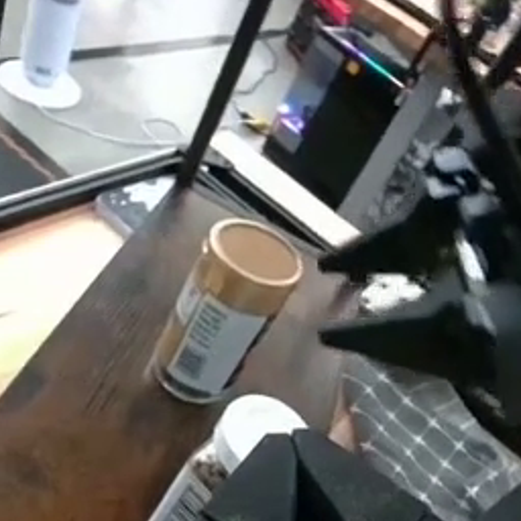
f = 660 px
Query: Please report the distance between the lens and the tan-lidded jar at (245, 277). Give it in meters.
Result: 0.365 m.
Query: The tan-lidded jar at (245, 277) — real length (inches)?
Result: 4.9 in.
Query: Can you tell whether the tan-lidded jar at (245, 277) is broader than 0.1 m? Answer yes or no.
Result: No.
